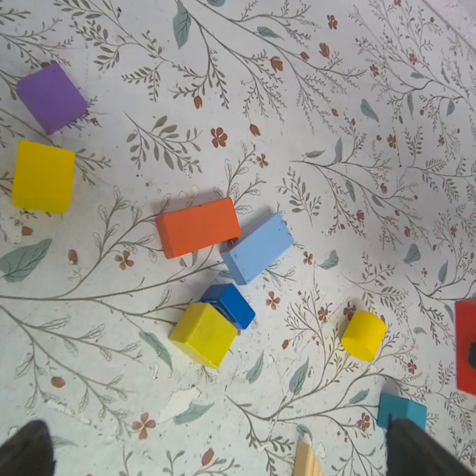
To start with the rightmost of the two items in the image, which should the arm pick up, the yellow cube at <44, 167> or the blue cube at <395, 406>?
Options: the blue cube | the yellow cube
the blue cube
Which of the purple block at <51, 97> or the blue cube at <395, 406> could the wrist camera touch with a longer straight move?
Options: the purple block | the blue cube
the blue cube
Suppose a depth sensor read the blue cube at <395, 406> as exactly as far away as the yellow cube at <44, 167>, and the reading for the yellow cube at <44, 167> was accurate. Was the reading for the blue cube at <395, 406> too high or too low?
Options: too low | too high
too low
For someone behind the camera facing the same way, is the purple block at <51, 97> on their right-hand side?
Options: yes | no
no
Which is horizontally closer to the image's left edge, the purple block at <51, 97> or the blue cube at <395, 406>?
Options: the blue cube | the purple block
the purple block
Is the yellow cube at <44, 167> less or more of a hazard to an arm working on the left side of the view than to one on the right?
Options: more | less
more
